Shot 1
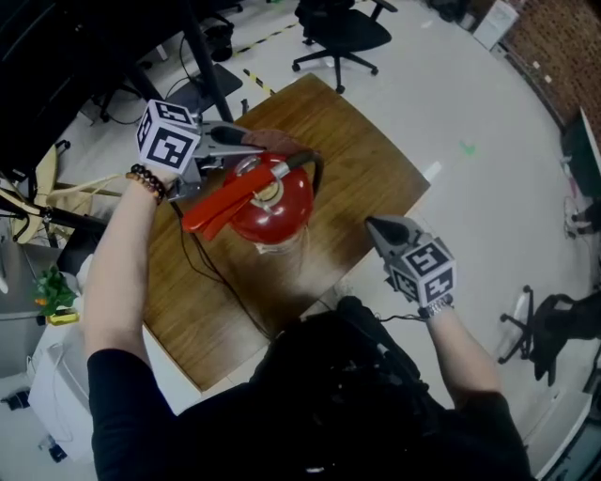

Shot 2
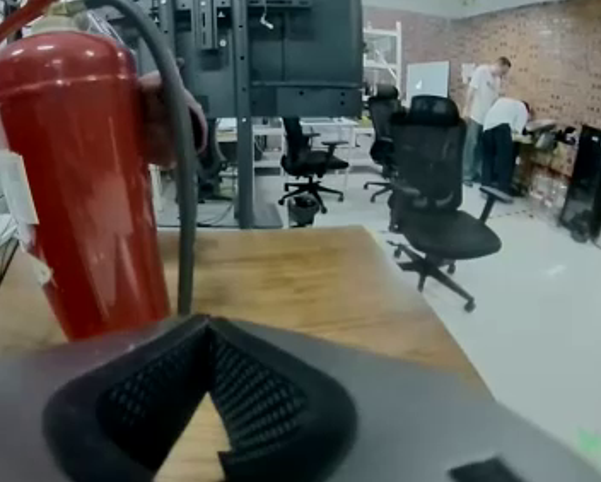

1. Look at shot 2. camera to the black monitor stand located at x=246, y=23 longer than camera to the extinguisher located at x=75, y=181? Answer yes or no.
Yes.
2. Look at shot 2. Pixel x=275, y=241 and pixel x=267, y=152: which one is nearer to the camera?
Comparing how far pixel x=275, y=241 and pixel x=267, y=152 are from the camera, the nearer is pixel x=275, y=241.
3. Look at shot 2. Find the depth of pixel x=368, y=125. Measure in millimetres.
The photo places pixel x=368, y=125 at a depth of 3240 millimeters.
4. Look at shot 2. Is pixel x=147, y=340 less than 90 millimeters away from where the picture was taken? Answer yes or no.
Yes.
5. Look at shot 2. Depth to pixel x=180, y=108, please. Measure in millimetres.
The distance between the camera and pixel x=180, y=108 comes out to 150 millimeters.
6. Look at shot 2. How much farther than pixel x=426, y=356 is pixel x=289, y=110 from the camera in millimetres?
The depth gap between pixel x=426, y=356 and the farther pixel x=289, y=110 is 394 millimeters.
